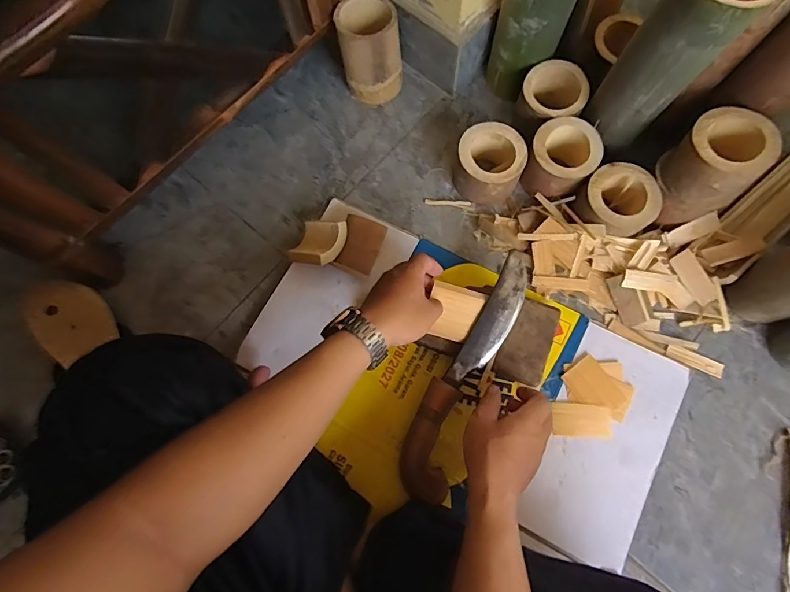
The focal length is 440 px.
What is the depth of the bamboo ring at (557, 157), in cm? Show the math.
Edge pixels: (528, 154), (604, 154)
True size ≈ 10.4 cm
Size in the image = 604 - 528 = 76 px
Distance = focal length × true size / size in the image = 440 × 10.4 / 76 = 60.2 cm
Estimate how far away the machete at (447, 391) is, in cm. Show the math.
Edge pixels: (511, 249), (412, 498)
True size ≈ 33.4 cm
Size in the image = √((511 - 412)² + (498 - 249)²) = 268 px
Distance = focal length × true size / size in the image = 440 × 33.4 / 268 = 54.8 cm
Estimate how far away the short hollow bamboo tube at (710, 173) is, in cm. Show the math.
Edge pixels: (655, 223), (769, 119)
True size ≈ 19.2 cm
Size in the image = √((769 - 655)² + (223 - 119)²) = 154 px
Distance = focal length × true size / size in the image = 440 × 19.2 / 154 = 54.9 cm
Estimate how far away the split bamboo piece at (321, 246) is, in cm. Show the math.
Edge pixels: (288, 250), (341, 250)
True size ≈ 7.2 cm
Size in the image = 341 - 288 = 53 px
Distance = focal length × true size / size in the image = 440 × 7.2 / 53 = 59.8 cm
